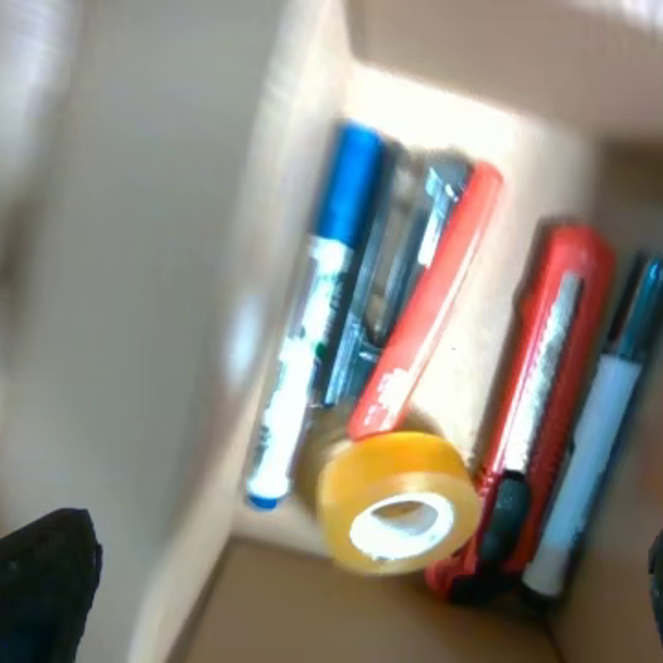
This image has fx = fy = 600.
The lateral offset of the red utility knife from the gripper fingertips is 7 cm to the right.
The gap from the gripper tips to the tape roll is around 11 cm.
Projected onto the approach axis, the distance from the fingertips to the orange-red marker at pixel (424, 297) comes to 12 cm.
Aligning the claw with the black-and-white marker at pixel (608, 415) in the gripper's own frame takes 9 cm to the right and 5 cm down.
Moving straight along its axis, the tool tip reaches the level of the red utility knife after 11 cm.
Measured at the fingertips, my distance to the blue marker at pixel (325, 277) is 12 cm.
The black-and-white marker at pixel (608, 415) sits 21 cm from the camera.
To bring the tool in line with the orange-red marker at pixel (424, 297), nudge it right.
